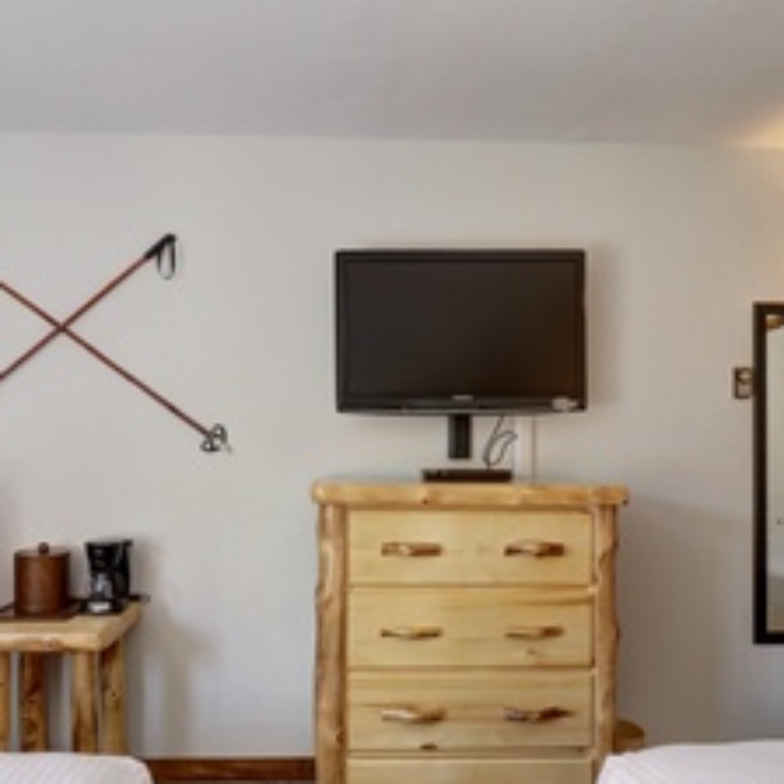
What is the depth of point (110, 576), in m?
2.447
